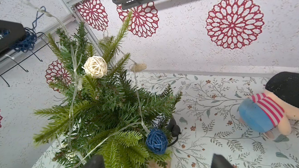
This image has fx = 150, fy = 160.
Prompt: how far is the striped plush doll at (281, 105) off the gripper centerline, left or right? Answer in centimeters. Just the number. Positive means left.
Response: -28.6

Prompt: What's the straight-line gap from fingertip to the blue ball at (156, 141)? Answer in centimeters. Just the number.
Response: 10.8

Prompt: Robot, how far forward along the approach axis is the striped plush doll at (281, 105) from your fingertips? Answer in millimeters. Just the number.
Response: 225

